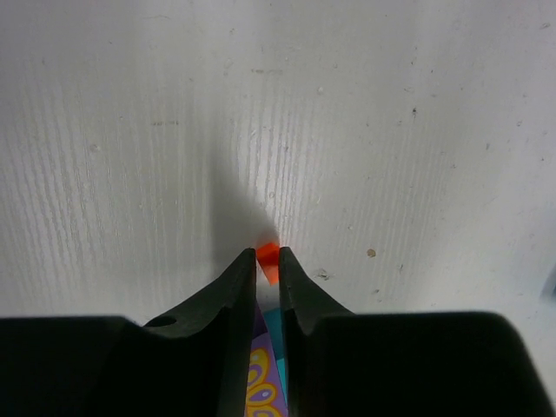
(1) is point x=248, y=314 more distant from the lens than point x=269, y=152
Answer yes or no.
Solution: no
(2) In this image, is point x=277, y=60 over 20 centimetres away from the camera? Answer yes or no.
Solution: no
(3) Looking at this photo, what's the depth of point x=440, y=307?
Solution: 20.1 centimetres
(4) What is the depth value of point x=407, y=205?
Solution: 16.8 centimetres
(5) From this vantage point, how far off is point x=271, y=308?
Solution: 16.5 centimetres
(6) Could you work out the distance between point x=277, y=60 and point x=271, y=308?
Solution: 11.0 centimetres
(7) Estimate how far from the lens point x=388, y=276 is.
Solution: 18.2 centimetres
